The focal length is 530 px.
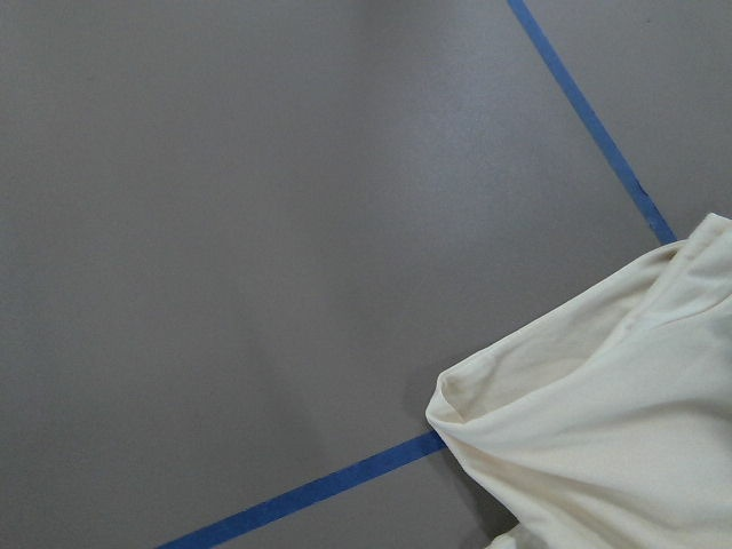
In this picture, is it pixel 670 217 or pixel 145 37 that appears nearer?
pixel 670 217

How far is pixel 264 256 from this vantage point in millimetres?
302

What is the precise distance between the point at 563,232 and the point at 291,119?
17.7 centimetres

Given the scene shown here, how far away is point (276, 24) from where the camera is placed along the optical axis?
0.351m

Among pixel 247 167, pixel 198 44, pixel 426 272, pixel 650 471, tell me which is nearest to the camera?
pixel 650 471

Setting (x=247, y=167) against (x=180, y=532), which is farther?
(x=247, y=167)

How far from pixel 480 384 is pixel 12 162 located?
306mm

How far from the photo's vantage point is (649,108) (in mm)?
328

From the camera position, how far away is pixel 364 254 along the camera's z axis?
0.301 m

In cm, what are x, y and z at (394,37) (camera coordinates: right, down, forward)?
(1.8, -15.7, 34.7)

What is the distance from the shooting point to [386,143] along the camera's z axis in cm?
32.3

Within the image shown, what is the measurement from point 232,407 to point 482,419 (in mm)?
127

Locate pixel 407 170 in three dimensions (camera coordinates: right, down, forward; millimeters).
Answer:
(25, -64, 317)

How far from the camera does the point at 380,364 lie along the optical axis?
0.282 metres

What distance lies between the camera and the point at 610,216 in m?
0.307

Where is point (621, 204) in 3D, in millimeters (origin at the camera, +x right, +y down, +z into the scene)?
(148, -43, 309)

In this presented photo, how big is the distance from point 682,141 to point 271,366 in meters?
0.277

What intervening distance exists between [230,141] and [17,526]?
0.768ft

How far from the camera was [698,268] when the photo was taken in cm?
28.8

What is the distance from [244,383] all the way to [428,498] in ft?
0.361

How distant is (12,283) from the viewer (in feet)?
0.984

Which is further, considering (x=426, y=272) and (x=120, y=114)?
(x=120, y=114)

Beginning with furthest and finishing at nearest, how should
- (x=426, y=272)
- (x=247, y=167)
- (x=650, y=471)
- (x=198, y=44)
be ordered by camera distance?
(x=198, y=44) > (x=247, y=167) > (x=426, y=272) > (x=650, y=471)
